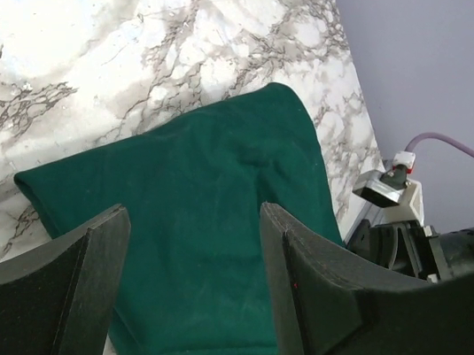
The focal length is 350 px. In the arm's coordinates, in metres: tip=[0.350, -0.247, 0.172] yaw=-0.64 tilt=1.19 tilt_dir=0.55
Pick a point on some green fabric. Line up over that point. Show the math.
Green fabric: at (192, 179)
Spot straight below the gripper: (58, 218)
Offset right in the image ≈ 0.083 m
Offset up in the image ≈ 0.031 m
Image right, in the arm's axes = (cos(yaw), sin(yaw)) = (cos(-0.64), sin(-0.64)) = (0.802, -0.597)
Image up, in the arm's axes = (-sin(yaw), cos(yaw)) = (0.597, 0.802)
Move = offset right · image right + offset up · image up = 0.083 · (0.802, -0.597) + 0.031 · (0.597, 0.802) = (0.085, -0.025) m
Target = tip + move = (0.350, -0.247) + (0.085, -0.025) = (0.435, -0.272) m
Length of the move = √(0.085² + (-0.025)²) = 0.089 m
Lined up before moving (within 0.02 m)? 0.089 ≥ 0.02, so no
